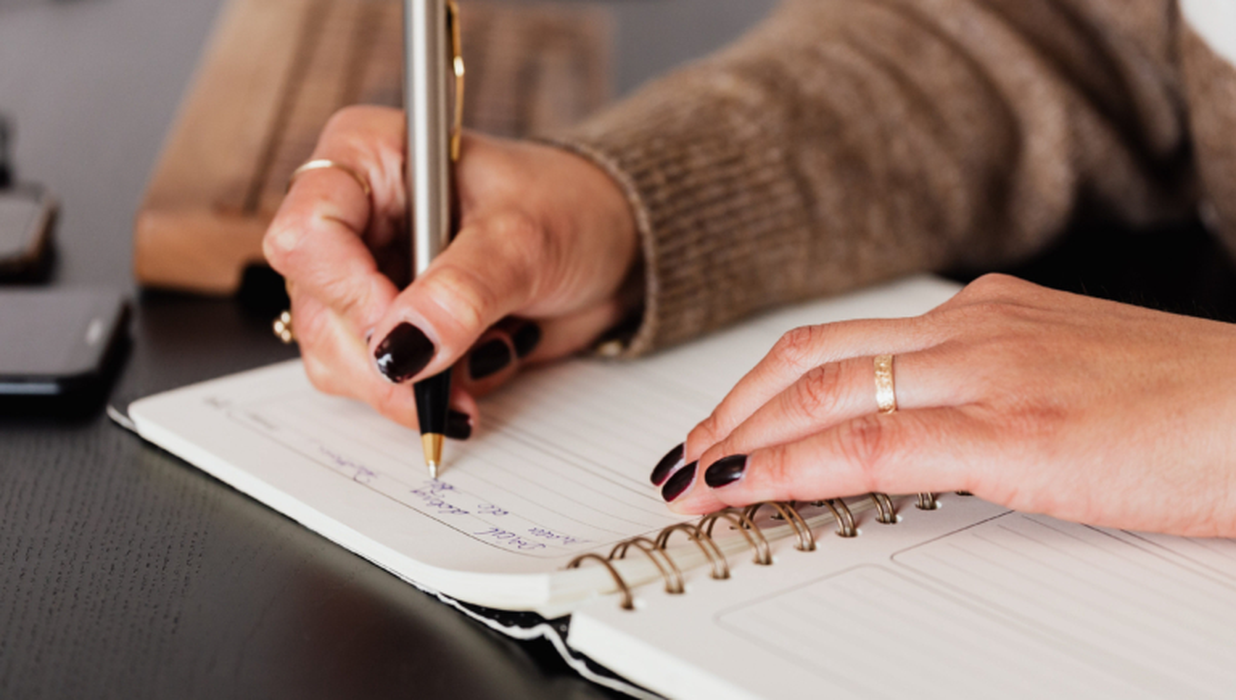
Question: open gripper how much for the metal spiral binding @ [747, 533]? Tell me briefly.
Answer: The metal spiral binding @ [747, 533] has a width of 1.5 centimeters.

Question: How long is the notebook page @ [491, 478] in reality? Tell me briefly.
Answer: Judging from the image, the notebook page @ [491, 478] is about 21.1 centimeters long.

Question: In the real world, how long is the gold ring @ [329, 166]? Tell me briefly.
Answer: Measured along its longest side, the gold ring @ [329, 166] is about 2.1 centimeters.

